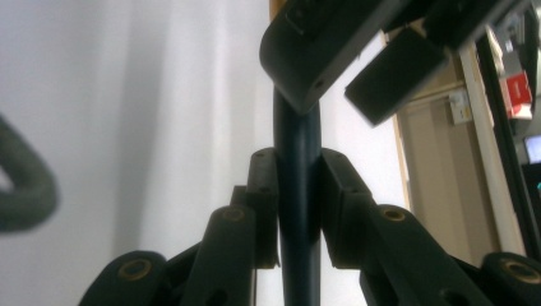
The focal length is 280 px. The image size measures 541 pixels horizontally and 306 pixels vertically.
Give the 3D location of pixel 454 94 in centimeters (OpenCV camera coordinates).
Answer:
(81.9, -25.7, 122.0)

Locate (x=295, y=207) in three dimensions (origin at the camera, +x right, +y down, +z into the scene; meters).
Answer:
(0.008, 0.017, 0.086)

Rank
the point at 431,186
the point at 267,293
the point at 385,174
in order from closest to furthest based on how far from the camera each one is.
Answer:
the point at 267,293
the point at 385,174
the point at 431,186

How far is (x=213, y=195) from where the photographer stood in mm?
167

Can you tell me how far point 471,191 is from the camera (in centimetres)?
111.3

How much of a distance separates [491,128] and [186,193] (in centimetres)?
131.9

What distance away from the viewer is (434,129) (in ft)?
4.092

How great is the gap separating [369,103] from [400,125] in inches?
53.65

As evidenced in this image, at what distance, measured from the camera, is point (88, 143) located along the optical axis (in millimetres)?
122

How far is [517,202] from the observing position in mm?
790

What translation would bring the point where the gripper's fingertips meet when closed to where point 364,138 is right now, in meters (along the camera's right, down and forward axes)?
(0.111, -0.025, 0.240)

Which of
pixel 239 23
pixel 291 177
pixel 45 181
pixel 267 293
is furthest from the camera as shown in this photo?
pixel 239 23

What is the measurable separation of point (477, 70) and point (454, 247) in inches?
29.61

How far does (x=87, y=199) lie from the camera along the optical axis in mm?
119

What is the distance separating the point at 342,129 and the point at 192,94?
19.1cm

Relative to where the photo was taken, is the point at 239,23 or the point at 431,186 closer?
the point at 239,23

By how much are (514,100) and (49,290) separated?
183.5 centimetres

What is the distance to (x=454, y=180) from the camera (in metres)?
1.159

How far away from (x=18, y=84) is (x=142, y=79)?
5.0 centimetres

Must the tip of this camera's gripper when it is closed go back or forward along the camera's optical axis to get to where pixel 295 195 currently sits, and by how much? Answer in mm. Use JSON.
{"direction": "back", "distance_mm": 27}

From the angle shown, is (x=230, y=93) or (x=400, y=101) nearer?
(x=400, y=101)

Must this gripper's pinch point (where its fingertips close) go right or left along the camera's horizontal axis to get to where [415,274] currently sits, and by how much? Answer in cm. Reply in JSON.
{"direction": "right", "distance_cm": 1.7}

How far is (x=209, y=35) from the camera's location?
0.185m

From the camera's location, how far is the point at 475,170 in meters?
1.118

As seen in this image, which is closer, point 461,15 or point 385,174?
point 461,15

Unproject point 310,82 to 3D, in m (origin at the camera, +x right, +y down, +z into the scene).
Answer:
(0.009, -0.015, 0.060)

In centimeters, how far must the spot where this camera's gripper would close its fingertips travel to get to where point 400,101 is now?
5.5
